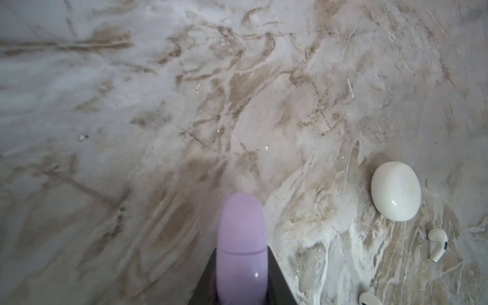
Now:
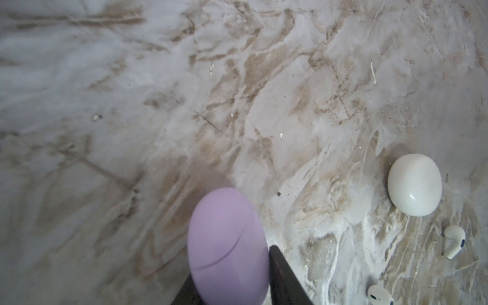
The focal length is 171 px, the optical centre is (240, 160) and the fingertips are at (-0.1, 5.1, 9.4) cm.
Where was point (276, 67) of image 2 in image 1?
[260, 85]
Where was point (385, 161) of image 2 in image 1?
[367, 169]
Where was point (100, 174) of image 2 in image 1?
[85, 194]
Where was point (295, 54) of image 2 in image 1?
[277, 73]
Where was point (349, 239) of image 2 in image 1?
[337, 247]
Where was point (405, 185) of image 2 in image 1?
[387, 192]
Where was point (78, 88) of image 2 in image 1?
[65, 109]
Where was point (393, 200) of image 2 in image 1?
[377, 207]
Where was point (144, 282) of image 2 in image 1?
[131, 303]
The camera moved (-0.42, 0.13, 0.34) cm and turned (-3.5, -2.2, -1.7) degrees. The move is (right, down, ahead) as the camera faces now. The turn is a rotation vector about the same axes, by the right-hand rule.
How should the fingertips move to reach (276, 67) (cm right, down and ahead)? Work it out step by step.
Match in image 1: (260, 85)
Lens distortion: small
With the camera's turn undone = (260, 85) rotated by (3.5, 2.2, 1.7) degrees = (270, 72)
Disparity in x = 270 − 276 = -6 px, too small to triangulate
Estimated depth ≈ 11.8 cm
Right of the camera ≈ 2.5 cm
Down from the camera ≈ -6.0 cm
Offset = (right, down, depth) − fingertips = (2.5, -6.0, 11.8) − (-0.1, 5.1, 9.4) = (2.6, -11.1, 2.4) cm
Between the fingers? no
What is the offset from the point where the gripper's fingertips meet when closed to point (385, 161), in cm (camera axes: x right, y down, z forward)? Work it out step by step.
Match in image 1: (367, 169)
Lens distortion: small
With the camera's turn undone = (367, 169) rotated by (3.5, 2.2, 1.7) degrees = (377, 163)
Disparity in x = 377 − 385 = -8 px, too small to triangulate
Estimated depth ≈ 15.4 cm
Right of the camera = (x − centre x) × depth / focal length = (385 − 240) × 15.4 / 171 = 13.1 cm
Down from the camera = (y − centre y) × depth / focal length = (161 − 160) × 15.4 / 171 = 0.1 cm
Offset = (right, down, depth) − fingertips = (13.1, 0.1, 15.4) − (-0.1, 5.1, 9.4) = (13.2, -5.0, 6.0) cm
Between the fingers? no
